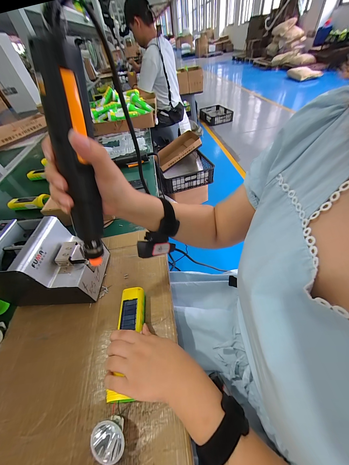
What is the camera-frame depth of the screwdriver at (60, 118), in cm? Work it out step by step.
Edges: (49, 32), (100, 260)
Actual size across the line of sight: about 26.6 cm
Apparent size = sqrt((100 - 49)^2 + (260 - 32)^2) = 234 px
Focal length: about 180 px
Depth = focal length * actual size / apparent size = 180 * 26.6 / 234 = 20.5 cm
